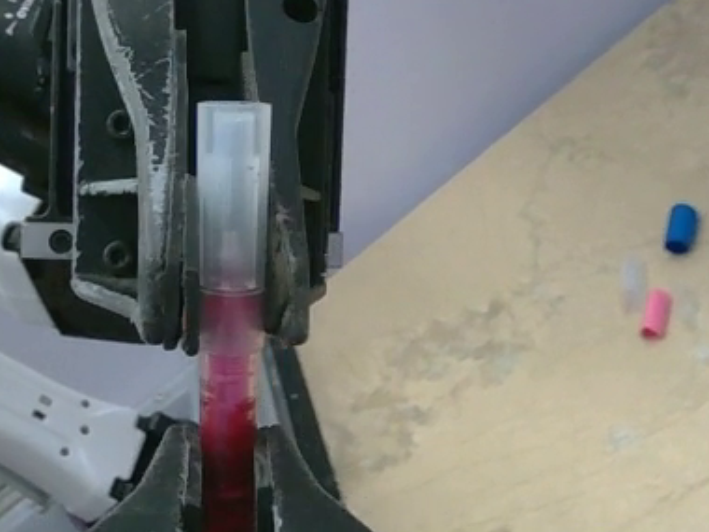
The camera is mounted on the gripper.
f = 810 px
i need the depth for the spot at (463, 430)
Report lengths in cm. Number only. 56.2
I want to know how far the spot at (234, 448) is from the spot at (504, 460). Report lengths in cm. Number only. 44.3
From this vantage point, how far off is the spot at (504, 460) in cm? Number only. 52.5
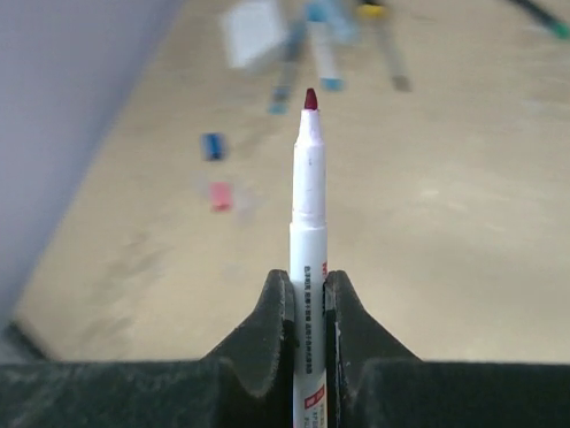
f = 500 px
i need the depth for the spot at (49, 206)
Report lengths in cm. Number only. 70.4
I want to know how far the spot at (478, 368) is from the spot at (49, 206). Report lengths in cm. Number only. 75.0
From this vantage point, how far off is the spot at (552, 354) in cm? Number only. 29.7
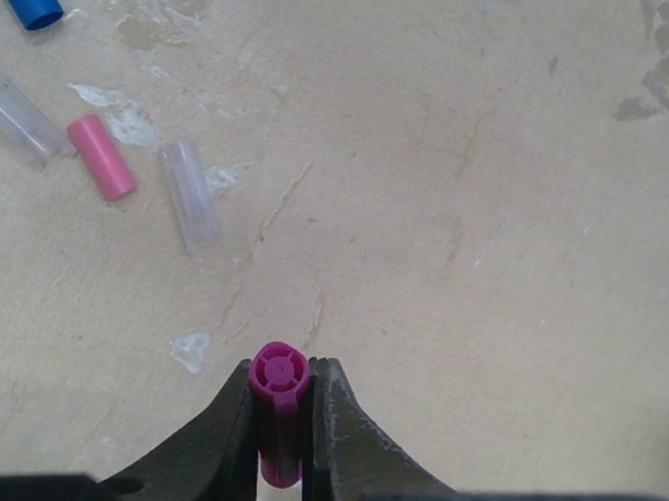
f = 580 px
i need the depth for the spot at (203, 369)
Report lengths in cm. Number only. 24.0
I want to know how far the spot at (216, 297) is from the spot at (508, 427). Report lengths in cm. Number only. 17.6
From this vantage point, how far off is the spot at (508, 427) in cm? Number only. 31.1
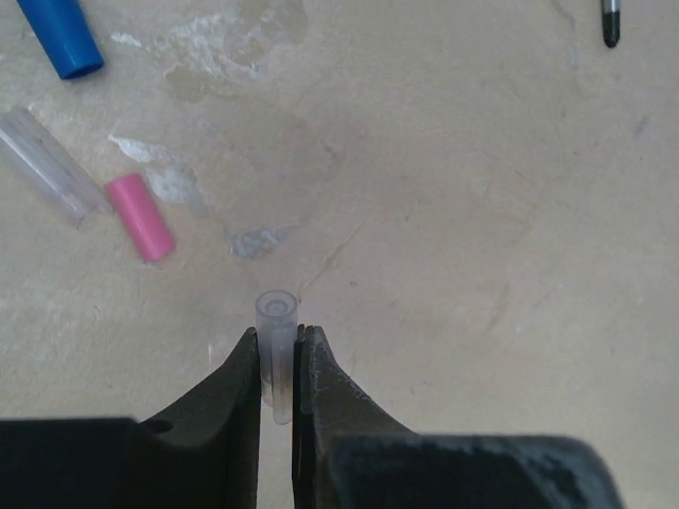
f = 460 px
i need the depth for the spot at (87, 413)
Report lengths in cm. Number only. 17.2
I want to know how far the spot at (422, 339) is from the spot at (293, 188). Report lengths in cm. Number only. 9.3
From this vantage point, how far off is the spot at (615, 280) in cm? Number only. 24.2
